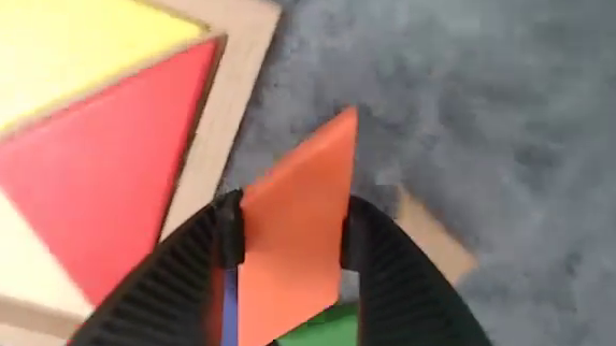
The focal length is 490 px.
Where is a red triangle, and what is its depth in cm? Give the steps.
Pixel: (88, 173)
Opposite edges: (36, 231), (201, 100)
Apparent span = √((201 − 36)² + (231 − 100)²) = 211 px
Actual span ≈ 5.8 cm
Depth = focal length × actual span / apparent span = 490 × 5.8 / 211 = 13.5 cm
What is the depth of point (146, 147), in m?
0.126
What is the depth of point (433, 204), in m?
0.145
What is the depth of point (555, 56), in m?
0.131
